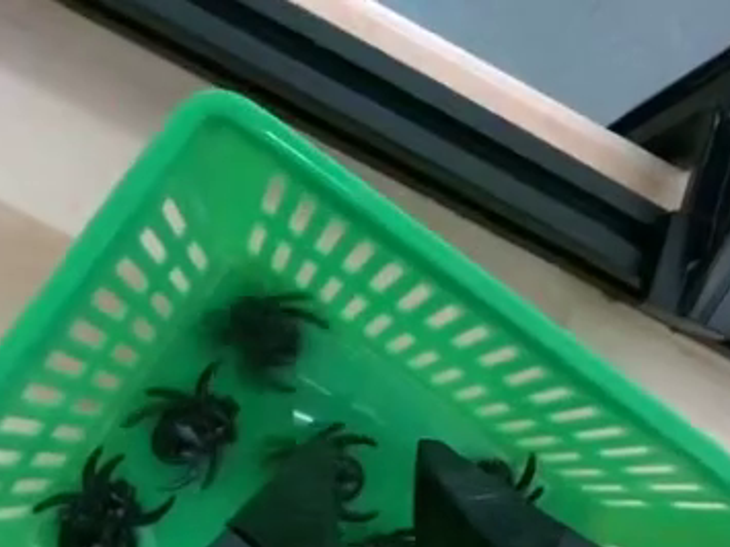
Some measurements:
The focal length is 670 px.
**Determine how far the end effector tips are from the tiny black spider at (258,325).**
2.8 in

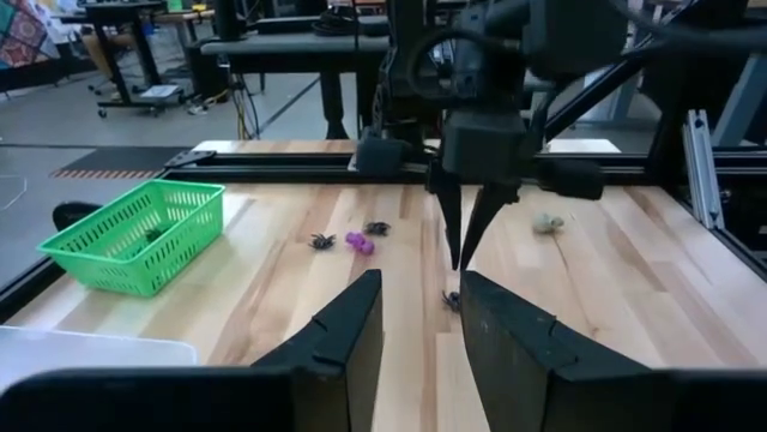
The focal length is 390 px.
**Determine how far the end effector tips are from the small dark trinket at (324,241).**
13.7 in

